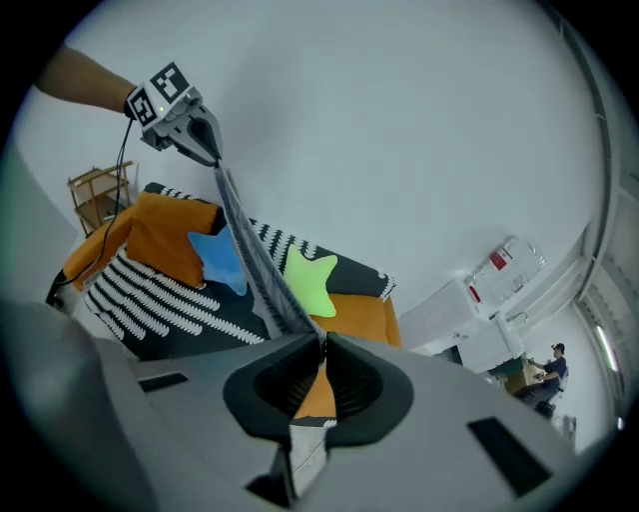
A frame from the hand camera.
**Question:** I want to know how far the surface at [258, 194] is from the camera.
A. 0.423 m
B. 1.014 m
C. 0.655 m
D. 1.568 m
**Answer:** C. 0.655 m

**Question:** The surface at [203, 294] or the white cabinet at [450, 312], which one's closer?
A. the white cabinet at [450, 312]
B. the surface at [203, 294]
**Answer:** B. the surface at [203, 294]

**Question:** Looking at this photo, what's the depth of the surface at [348, 222]?
A. 0.395 m
B. 1.269 m
C. 0.708 m
**Answer:** C. 0.708 m

**Question:** Going by depth from the camera, is the surface at [229, 161] the nearer one relative to the surface at [448, 290]?
A. No
B. Yes
**Answer:** B. Yes

**Question:** what depth is the surface at [215, 269] at
A. 0.891 m
B. 1.277 m
C. 0.622 m
D. 0.434 m
**Answer:** C. 0.622 m

**Question:** What depth does the camera see the surface at [402, 311] at?
A. 1.094 m
B. 2.226 m
C. 0.538 m
D. 0.264 m
**Answer:** A. 1.094 m

